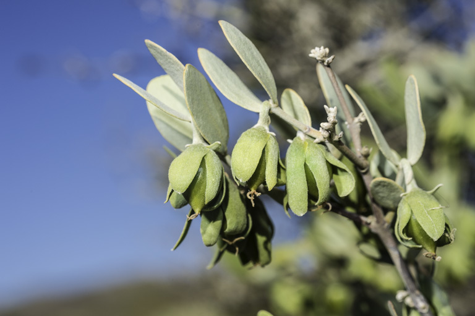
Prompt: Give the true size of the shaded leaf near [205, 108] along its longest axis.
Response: approximately 2.6 cm

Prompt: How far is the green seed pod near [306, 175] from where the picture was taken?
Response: approximately 18.0 cm

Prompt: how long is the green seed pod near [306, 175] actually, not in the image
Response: approximately 1.9 cm

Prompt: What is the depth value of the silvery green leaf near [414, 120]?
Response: approximately 20.2 cm

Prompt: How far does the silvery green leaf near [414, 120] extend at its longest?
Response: approximately 2.6 cm

